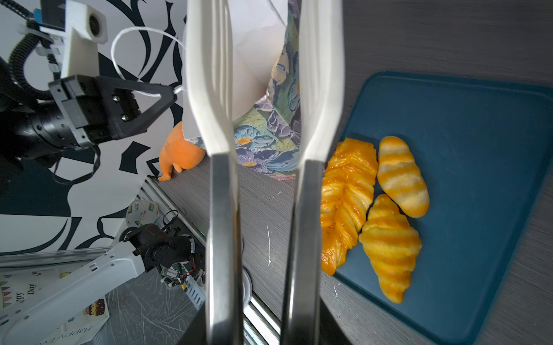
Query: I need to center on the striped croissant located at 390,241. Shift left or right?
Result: right
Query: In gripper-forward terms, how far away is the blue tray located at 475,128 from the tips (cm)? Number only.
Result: 23.6
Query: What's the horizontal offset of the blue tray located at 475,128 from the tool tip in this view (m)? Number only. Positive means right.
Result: 0.335
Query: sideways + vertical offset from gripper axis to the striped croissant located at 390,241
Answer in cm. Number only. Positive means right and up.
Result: [18.9, -12.3]
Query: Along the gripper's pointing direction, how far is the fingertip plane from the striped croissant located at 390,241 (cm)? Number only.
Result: 14.9
